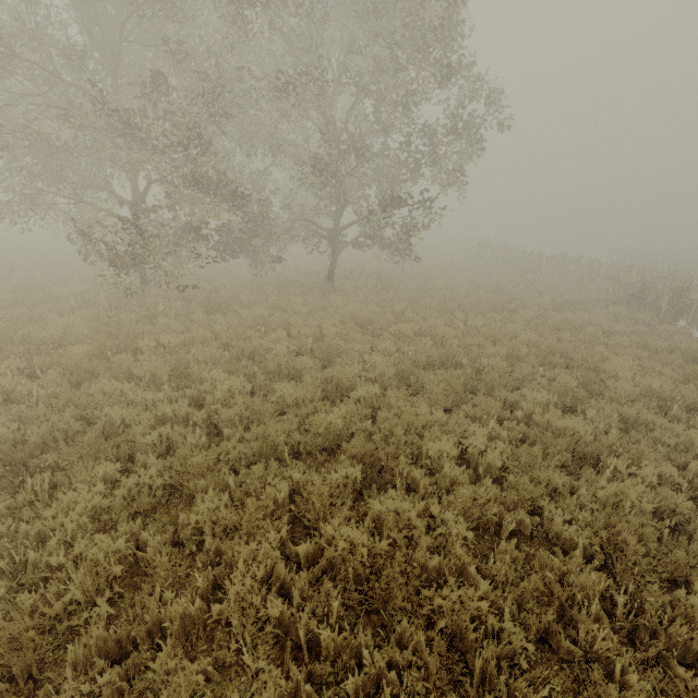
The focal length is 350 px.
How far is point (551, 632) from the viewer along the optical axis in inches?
125

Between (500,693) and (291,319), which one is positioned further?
(291,319)

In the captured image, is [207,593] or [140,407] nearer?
[207,593]

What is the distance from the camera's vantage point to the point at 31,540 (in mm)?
3549

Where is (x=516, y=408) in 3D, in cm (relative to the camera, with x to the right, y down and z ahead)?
(342, 122, 714)

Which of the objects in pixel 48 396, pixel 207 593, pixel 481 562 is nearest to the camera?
pixel 207 593

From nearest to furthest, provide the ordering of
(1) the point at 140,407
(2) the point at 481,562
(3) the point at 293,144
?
(2) the point at 481,562
(1) the point at 140,407
(3) the point at 293,144

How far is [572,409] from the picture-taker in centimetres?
730

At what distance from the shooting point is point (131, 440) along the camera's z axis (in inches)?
210

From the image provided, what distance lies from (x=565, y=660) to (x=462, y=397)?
437 centimetres

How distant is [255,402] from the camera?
5.88 metres

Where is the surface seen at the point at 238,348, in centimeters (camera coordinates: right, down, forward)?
(-254, -1, 800)

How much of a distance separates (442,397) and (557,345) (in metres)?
4.99

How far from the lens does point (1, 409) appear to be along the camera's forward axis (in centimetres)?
577

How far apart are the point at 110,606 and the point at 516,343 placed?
946 centimetres

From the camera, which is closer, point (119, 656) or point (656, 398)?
point (119, 656)

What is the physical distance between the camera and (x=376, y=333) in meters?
10.6

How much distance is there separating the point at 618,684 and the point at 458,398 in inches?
173

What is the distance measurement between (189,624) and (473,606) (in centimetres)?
258

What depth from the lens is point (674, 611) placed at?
10.7 ft

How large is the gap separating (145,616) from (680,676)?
14.4ft
